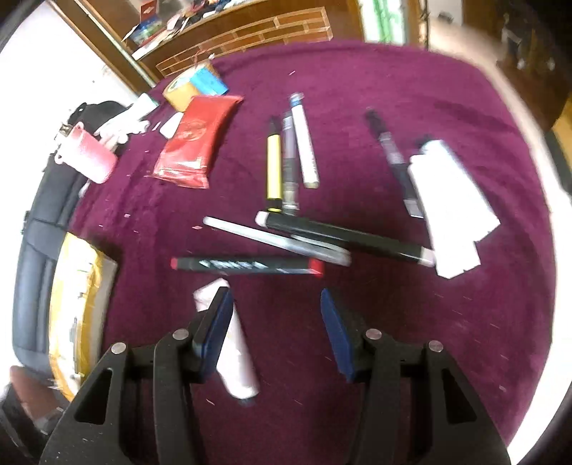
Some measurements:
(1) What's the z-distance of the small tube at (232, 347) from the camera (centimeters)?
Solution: The camera is 15.2 centimeters from the small tube at (232, 347).
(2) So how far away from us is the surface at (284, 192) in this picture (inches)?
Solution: About 7.2 inches from the camera.
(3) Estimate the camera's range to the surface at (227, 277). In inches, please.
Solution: I'd say 7.0 inches.
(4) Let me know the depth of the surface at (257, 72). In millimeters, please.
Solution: Looks like 294 millimeters.
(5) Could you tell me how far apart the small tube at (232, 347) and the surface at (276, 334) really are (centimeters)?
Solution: Best guess: 3.7 centimeters.
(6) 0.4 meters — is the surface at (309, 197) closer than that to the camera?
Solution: Yes
